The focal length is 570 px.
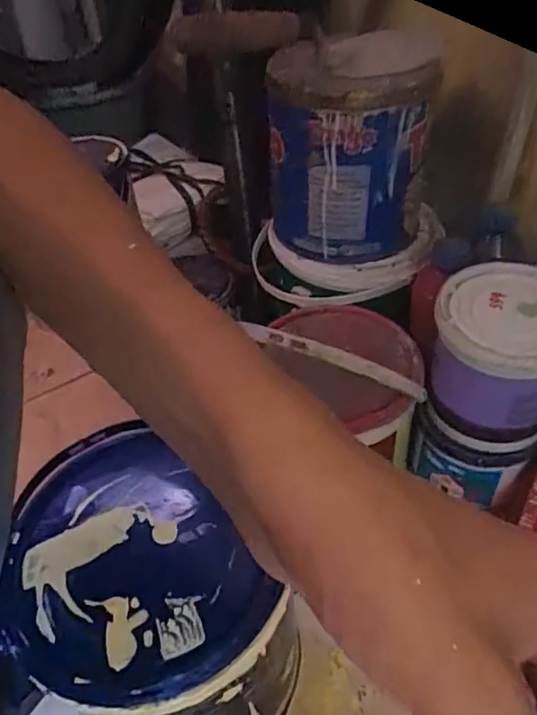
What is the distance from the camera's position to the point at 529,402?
0.44 m

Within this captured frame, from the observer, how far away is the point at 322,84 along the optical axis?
0.44 m

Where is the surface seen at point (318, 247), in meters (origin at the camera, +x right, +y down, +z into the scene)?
(0.047, -0.103, 0.531)

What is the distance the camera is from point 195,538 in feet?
1.15

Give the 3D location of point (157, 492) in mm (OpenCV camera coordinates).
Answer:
(-73, 88, 373)

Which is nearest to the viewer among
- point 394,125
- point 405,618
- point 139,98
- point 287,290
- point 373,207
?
point 405,618

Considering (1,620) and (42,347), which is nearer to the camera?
(1,620)

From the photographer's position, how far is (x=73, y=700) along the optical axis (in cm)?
29.7

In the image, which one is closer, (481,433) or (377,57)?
(481,433)

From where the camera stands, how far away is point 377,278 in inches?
20.95

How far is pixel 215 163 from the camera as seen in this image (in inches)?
32.20

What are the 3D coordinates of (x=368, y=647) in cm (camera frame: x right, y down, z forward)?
(2.5, 7.2, 14.2)

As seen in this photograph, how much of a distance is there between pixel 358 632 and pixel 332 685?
37.0 centimetres

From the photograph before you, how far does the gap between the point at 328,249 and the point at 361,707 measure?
38.6 cm

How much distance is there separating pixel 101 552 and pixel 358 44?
46.0 cm

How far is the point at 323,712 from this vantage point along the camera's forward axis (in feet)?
1.46

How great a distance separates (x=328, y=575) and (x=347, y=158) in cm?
38.6

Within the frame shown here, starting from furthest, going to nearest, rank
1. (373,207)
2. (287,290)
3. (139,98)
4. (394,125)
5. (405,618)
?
(139,98) → (287,290) → (373,207) → (394,125) → (405,618)

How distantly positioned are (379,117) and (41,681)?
433mm

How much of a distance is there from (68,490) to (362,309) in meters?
0.30

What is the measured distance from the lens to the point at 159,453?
15.67 inches

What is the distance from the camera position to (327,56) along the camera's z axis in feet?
1.59

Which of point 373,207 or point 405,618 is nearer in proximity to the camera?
point 405,618
